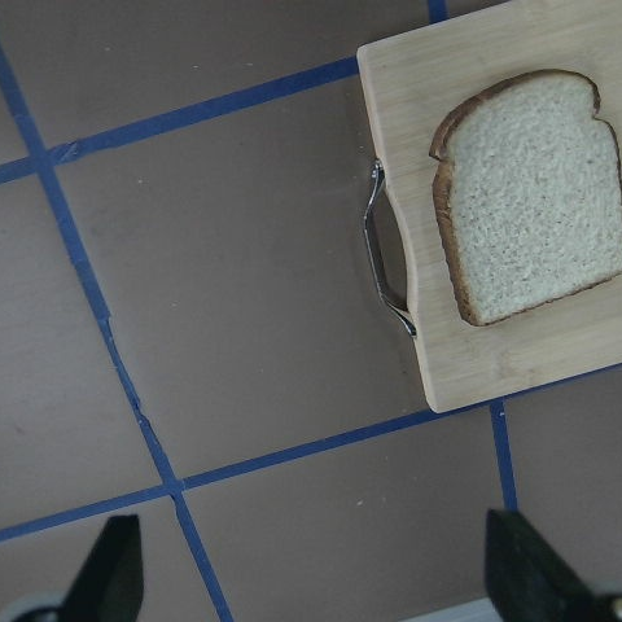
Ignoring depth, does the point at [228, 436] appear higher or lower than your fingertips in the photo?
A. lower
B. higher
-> B.
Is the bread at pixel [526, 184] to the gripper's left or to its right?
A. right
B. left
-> A.
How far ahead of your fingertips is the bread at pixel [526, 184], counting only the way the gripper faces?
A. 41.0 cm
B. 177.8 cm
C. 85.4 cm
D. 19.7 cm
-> D.
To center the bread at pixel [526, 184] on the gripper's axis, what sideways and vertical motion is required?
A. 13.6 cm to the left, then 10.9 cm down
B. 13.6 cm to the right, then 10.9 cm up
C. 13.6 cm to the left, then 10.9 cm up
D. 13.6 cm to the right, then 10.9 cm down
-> B.
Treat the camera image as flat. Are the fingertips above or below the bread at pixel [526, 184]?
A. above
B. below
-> B.
